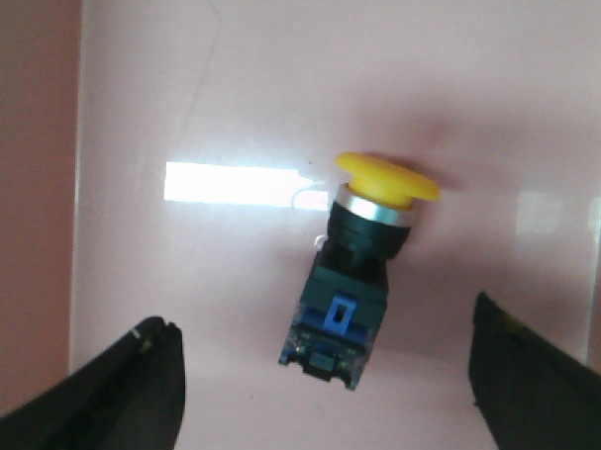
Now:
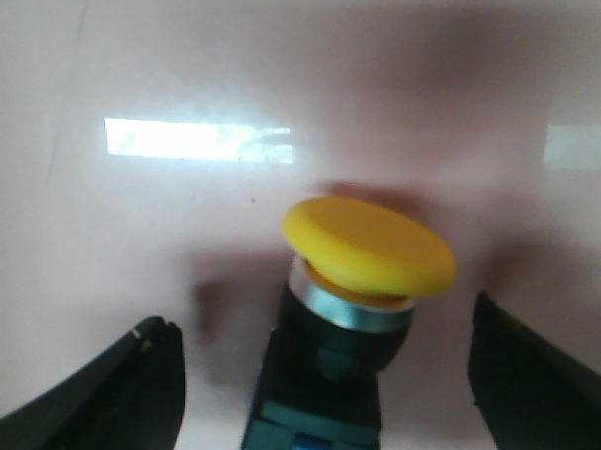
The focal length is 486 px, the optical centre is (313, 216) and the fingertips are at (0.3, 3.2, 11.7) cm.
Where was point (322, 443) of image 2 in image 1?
[351, 298]
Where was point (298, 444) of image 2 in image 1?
[336, 296]
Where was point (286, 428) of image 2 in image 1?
[329, 286]
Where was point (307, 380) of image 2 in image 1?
[343, 259]
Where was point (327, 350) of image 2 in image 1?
[357, 235]
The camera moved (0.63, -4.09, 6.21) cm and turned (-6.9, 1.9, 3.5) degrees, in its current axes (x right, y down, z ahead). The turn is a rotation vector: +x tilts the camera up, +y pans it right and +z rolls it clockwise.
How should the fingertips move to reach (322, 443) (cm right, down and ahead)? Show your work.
In image 1: (351, 298)
Lens distortion: small
Corrected for the turn = (351, 298) rotated by (6.9, -1.9, -3.5) degrees = (338, 237)
Disparity in y = 237 - 443 = -206 px
Pixels from centre = 237 - 216 = 21 px
Depth = (focal length * move down - pixels from centre * move ahead) / disparity = (486 * (-4.09) - 21 * 6.21) / (-206) = (-1987.74 - 130.41) / (-206) = -2118.15 / (-206) = 10.3 cm
Right of the camera = (x - centre x) * depth / focal length = (322 - 313) * 10.3 / 486 = 0.2 cm
Down from the camera = (y - centre y) * depth / focal length = (443 - 216) * 10.3 / 486 = 4.8 cm
Offset = (right, down, depth) - fingertips = (0.2, 4.8, 10.3) - (0.3, 3.2, 11.7) = (-0.1, 1.6, -1.4) cm
Is that point where the fingertips would close? maybe
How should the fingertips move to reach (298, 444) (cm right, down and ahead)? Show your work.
In image 1: (336, 296)
Lens distortion: small
Corrected for the turn = (336, 296) rotated by (6.9, -1.9, -3.5) degrees = (323, 236)
Disparity in y = 236 - 444 = -208 px
Pixels from centre = 236 - 216 = 20 px
Depth = (focal length * move down - pixels from centre * move ahead) / disparity = (486 * (-4.09) - 20 * 6.21) / (-208) = (-1987.74 - 124.2) / (-208) = -2111.94 / (-208) = 10.2 cm
Right of the camera = (x - centre x) * depth / focal length = (298 - 313) * 10.2 / 486 = -0.3 cm
Down from the camera = (y - centre y) * depth / focal length = (444 - 216) * 10.2 / 486 = 4.8 cm
Offset = (right, down, depth) - fingertips = (-0.3, 4.8, 10.2) - (0.3, 3.2, 11.7) = (-0.6, 1.6, -1.5) cm
Is that point where the fingertips would close? yes
